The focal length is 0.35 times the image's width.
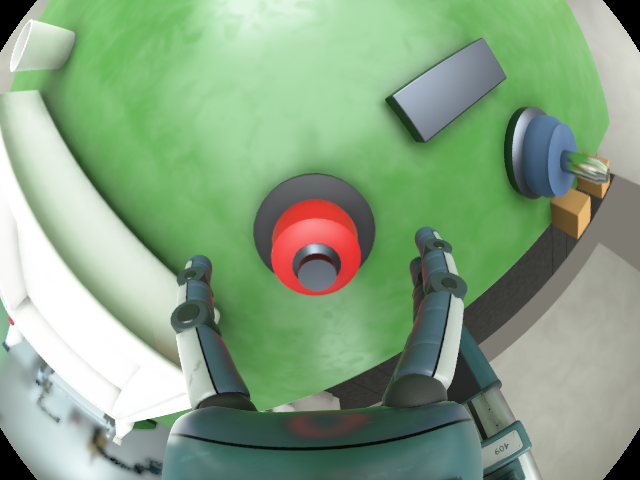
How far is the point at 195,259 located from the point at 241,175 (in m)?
0.10

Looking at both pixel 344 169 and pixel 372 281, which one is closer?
pixel 344 169

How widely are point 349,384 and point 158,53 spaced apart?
2.40 meters

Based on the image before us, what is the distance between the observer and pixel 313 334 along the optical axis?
0.28 m

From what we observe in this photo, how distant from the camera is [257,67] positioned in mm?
146

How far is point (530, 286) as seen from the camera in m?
1.51

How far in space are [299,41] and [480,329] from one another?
96.43 inches

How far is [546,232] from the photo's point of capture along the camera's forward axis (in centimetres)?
125.5

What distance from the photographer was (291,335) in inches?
10.84

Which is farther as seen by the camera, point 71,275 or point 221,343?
point 71,275

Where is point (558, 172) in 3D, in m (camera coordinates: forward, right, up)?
(0.135, 0.261, 0.074)

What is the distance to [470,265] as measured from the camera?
0.24 meters

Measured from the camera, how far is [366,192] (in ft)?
0.66

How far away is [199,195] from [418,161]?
21.2cm

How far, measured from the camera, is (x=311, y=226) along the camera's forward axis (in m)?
0.15

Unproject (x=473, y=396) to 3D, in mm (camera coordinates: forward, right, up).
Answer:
(437, 457, -466)

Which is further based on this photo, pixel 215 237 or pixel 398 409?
pixel 215 237

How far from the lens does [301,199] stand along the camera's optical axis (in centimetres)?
18.9

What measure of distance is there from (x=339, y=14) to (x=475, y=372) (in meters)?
0.85

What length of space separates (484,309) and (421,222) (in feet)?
6.59

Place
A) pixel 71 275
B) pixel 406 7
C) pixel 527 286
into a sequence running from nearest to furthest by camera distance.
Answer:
1. pixel 71 275
2. pixel 406 7
3. pixel 527 286

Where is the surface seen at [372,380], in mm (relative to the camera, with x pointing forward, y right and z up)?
(1856, 516, -1380)

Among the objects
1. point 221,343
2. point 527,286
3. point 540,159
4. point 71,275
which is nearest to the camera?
point 221,343
